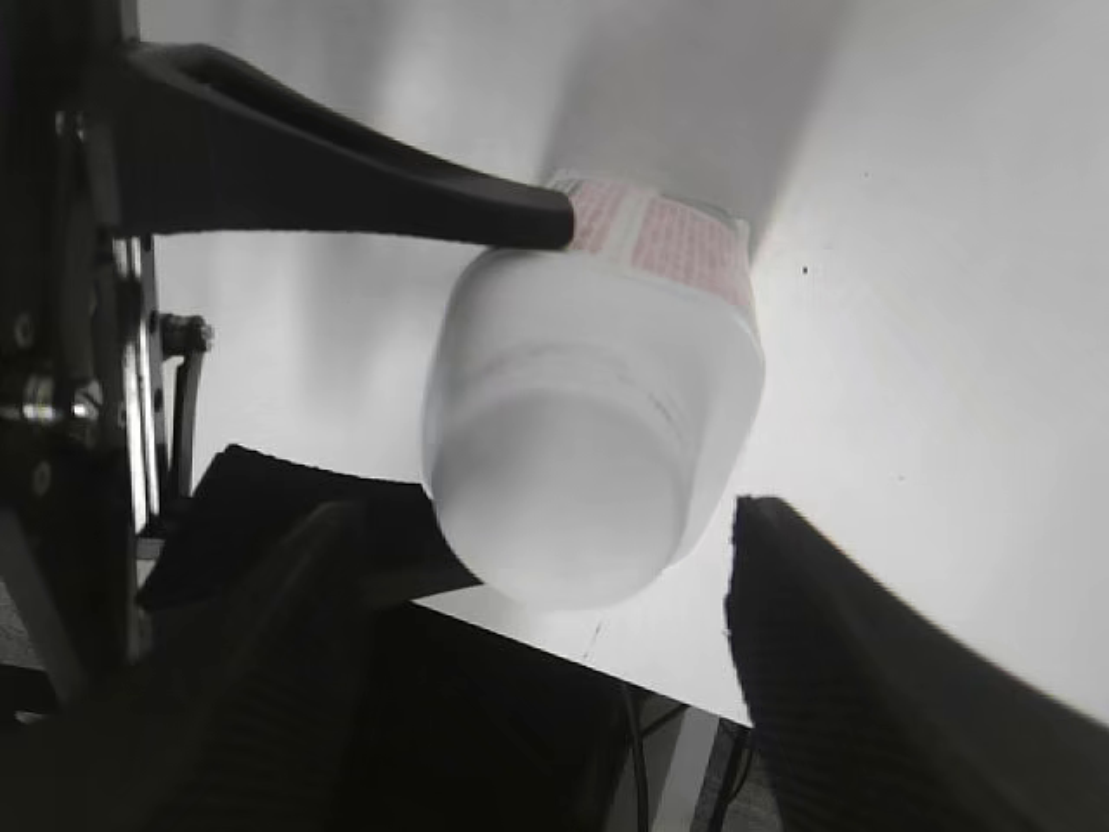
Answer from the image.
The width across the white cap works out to 36mm.
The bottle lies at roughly 122mm from the camera.
